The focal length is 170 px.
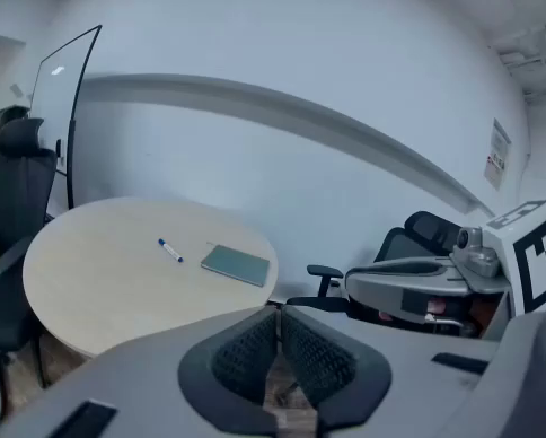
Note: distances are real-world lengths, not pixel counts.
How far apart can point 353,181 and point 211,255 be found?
3.460ft

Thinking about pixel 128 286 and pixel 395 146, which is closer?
pixel 128 286

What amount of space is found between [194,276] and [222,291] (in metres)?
0.11

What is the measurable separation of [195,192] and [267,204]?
0.55 metres

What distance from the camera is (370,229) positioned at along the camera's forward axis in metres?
1.26

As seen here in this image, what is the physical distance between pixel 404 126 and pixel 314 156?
676mm

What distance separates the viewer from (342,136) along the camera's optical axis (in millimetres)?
1055

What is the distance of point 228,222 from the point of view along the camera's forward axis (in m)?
1.03

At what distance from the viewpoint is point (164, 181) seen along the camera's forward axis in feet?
3.92

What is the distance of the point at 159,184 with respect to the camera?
1206 mm

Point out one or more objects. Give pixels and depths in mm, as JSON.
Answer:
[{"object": "pen", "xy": [169, 251], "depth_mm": 600}]

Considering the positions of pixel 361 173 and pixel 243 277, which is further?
pixel 361 173

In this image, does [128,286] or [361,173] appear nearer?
[128,286]

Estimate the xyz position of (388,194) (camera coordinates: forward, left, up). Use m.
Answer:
(1.165, -0.899, 0.196)

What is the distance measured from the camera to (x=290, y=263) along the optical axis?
54.30 inches

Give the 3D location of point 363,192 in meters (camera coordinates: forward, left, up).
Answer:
(1.169, -0.676, 0.202)

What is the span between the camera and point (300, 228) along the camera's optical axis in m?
1.28

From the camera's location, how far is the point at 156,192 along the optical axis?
1225 millimetres
